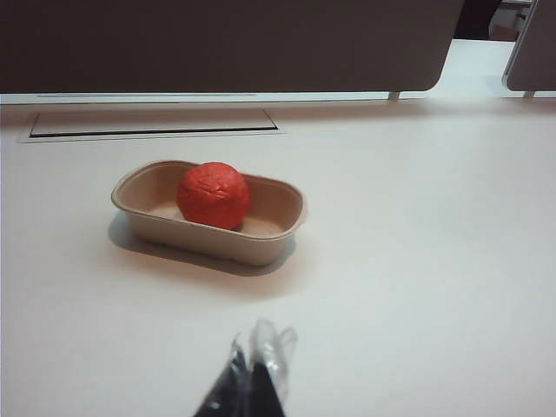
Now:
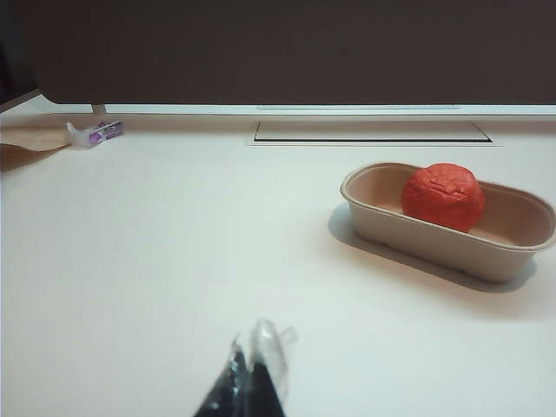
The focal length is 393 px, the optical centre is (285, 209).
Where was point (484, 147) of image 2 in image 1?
[270, 135]
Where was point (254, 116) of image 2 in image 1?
[31, 106]
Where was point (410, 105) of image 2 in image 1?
[204, 93]
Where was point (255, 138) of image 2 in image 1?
[32, 133]
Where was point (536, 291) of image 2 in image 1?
[292, 268]
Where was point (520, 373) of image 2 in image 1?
[270, 346]
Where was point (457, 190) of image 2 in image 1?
[221, 189]
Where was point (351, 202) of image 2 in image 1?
[122, 209]
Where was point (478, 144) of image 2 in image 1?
[265, 132]
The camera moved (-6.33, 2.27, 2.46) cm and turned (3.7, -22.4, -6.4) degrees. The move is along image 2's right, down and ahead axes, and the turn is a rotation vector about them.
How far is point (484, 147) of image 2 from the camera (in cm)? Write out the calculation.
In image 1: (270, 135)
Lens distortion: small
Corrected for the turn = (270, 135) rotated by (-3.7, 22.4, 6.4) degrees = (436, 165)
Shift in x = 436 - 484 = -48 px
Pixels from centre = 436 - 285 = 151 px
Depth = (focal length * move right - pixels from centre * move ahead) / shift = (393 * (-6.33) - 151 * 2.46) / (-48) = (-2487.69 - 371.46) / (-48) = -2859.15 / (-48) = 59.6 cm
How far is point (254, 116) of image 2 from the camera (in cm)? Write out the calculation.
In image 1: (31, 106)
Lens distortion: small
Corrected for the turn = (31, 106) rotated by (-3.7, 22.4, 6.4) degrees = (223, 130)
Shift in x = 223 - 254 = -31 px
Pixels from centre = 223 - 285 = -62 px
Depth = (focal length * move right - pixels from centre * move ahead) / shift = (393 * (-6.33) - (-62) * 2.46) / (-31) = (-2487.69 - (-152.52)) / (-31) = -2335.17 / (-31) = 75.3 cm
